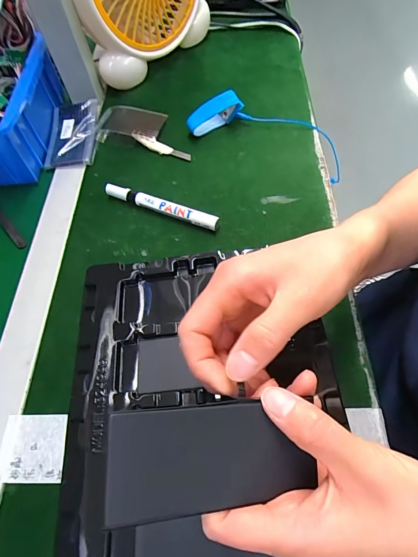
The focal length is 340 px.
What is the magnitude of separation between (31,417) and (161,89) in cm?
44.9

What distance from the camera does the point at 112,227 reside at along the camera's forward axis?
1.270 ft

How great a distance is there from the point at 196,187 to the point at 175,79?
215 mm

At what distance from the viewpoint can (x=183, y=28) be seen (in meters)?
0.521

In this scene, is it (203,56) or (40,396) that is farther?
(203,56)

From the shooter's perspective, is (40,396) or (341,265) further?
(40,396)

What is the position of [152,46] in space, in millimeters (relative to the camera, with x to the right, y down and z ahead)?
(-82, -337, 500)

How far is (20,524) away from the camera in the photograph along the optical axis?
0.259 meters

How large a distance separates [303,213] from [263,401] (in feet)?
0.832

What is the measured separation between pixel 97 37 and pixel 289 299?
46.8 centimetres

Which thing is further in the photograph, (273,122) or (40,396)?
(273,122)

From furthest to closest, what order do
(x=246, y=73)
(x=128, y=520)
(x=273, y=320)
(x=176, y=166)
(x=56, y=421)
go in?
(x=246, y=73)
(x=176, y=166)
(x=56, y=421)
(x=273, y=320)
(x=128, y=520)

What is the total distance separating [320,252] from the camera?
0.204 m

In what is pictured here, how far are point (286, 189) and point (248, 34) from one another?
13.43 inches

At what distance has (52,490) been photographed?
0.268m

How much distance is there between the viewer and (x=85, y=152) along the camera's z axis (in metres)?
0.442

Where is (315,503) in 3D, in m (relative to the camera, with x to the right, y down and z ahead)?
(0.050, 0.105, 0.161)

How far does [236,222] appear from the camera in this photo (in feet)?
1.240

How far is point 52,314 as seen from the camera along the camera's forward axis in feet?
1.120

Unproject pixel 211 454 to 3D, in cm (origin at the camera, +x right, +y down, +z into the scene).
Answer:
(0.1, 9.0, 17.6)

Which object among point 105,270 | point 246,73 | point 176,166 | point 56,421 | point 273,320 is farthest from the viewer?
point 246,73

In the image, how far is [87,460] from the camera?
0.865 feet

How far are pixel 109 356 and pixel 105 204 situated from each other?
18.9cm
